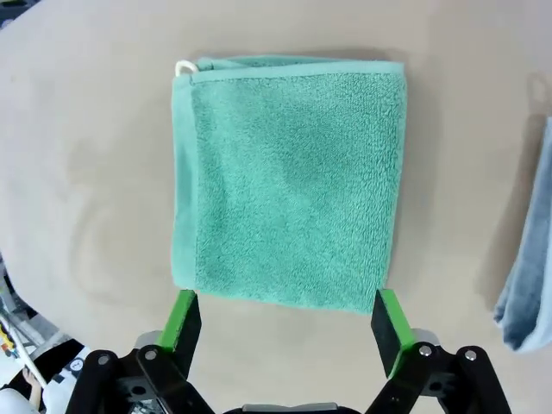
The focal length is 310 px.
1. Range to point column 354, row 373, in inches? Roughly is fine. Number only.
11
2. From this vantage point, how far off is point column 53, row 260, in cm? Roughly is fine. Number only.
42
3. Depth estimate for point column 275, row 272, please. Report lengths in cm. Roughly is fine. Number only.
24
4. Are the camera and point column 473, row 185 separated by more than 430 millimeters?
No
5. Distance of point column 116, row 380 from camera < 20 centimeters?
Yes
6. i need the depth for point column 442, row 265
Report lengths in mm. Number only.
218
